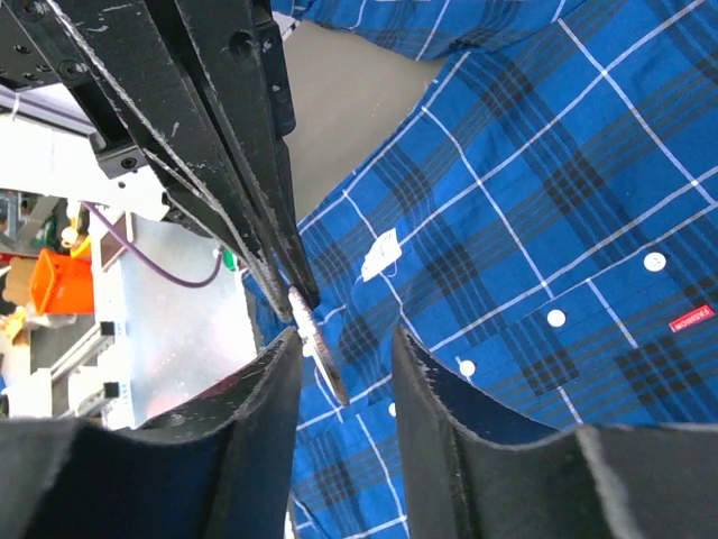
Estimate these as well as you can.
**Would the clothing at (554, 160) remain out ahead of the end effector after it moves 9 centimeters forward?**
yes

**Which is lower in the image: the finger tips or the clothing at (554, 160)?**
the finger tips

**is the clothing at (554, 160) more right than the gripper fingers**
yes

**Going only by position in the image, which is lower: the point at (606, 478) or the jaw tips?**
the point at (606, 478)

